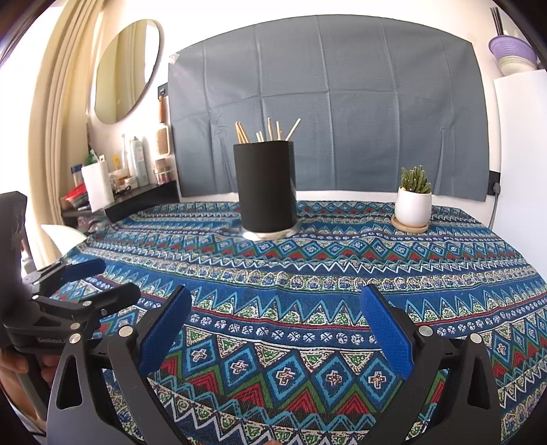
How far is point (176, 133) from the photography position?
0.691m

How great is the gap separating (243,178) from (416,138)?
533 millimetres

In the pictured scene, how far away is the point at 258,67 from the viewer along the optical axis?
0.526 meters

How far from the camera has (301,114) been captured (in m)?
0.557

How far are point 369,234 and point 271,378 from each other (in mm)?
281

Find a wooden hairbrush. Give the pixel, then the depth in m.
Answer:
(162, 132), 0.679 m

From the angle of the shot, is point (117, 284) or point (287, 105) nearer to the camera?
point (117, 284)

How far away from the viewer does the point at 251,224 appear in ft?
1.207

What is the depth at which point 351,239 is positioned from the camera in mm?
334

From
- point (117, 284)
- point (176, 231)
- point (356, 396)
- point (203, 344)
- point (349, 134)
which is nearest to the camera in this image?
point (356, 396)

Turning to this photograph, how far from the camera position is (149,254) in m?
0.336

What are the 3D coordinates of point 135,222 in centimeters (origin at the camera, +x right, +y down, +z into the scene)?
(-40.4, -1.7, 52.7)

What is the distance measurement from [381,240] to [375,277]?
103 millimetres

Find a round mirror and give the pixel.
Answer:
(127, 68)

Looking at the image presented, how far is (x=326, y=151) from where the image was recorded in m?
0.583

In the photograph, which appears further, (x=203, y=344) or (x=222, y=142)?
(x=222, y=142)

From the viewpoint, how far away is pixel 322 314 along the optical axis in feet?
0.627

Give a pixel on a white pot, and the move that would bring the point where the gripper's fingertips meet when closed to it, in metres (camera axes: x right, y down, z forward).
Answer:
(413, 202), offset (0.254, -0.083, 0.191)

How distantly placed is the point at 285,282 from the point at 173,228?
1.065 ft

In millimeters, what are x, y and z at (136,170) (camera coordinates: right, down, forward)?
(-588, -246, 743)
